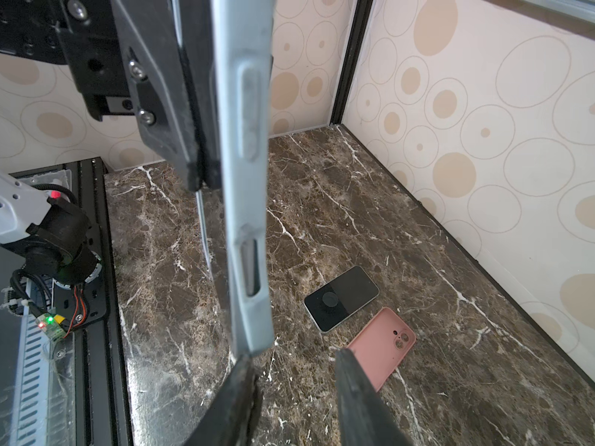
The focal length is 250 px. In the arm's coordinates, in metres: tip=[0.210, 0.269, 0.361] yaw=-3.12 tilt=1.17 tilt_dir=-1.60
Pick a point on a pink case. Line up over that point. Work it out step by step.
Pink case: at (379, 347)
Going straight down, the gripper lands at: (263, 424)
Gap right in the image ≈ 0.196 m
Gap up in the image ≈ 0.101 m
Image right, in the arm's axes = (cos(yaw), sin(yaw)) = (cos(-3.12), sin(-3.12)) = (-1.000, -0.022)
Image up, in the arm's axes = (-sin(yaw), cos(yaw)) = (0.022, -1.000)
Move = gap right × image right + gap up × image up = 0.196 × (-1.000, -0.022) + 0.101 × (0.022, -1.000) = (-0.194, -0.105) m
Target = tip + move = (0.210, 0.269) + (-0.194, -0.105) = (0.016, 0.164) m
Distance to move = √((-0.194)² + (-0.105)²) = 0.221 m
Lined up to begin with (within 0.02 m)? 0.221 ≥ 0.02, so no
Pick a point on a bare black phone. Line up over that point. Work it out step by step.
Bare black phone: at (341, 297)
Going straight down, the gripper lands at: (263, 424)
Gap right in the image ≈ 0.136 m
Gap up in the image ≈ 0.182 m
Image right, in the arm's axes = (cos(yaw), sin(yaw)) = (cos(-3.12), sin(-3.12)) = (-1.000, -0.022)
Image up, in the arm's axes = (-sin(yaw), cos(yaw)) = (0.022, -1.000)
Move = gap right × image right + gap up × image up = 0.136 × (-1.000, -0.022) + 0.182 × (0.022, -1.000) = (-0.132, -0.185) m
Target = tip + move = (0.210, 0.269) + (-0.132, -0.185) = (0.078, 0.084) m
Distance to move = √((-0.132)² + (-0.185)²) = 0.227 m
Lined up to begin with (within 0.02 m)? 0.227 ≥ 0.02, so no
